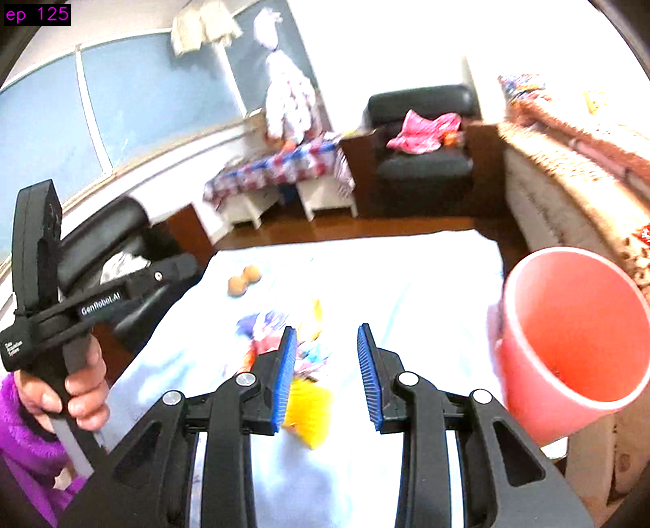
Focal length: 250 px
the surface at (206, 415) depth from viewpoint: 0.06 m.
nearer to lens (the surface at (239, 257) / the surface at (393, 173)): The surface at (239, 257).
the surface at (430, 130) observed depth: 1.31 m.
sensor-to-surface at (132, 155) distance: 1.29 m.
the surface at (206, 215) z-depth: 2.01 m.
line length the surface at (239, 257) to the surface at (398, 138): 1.40 m.
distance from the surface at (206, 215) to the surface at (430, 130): 1.89 m.
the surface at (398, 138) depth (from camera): 1.43 m.
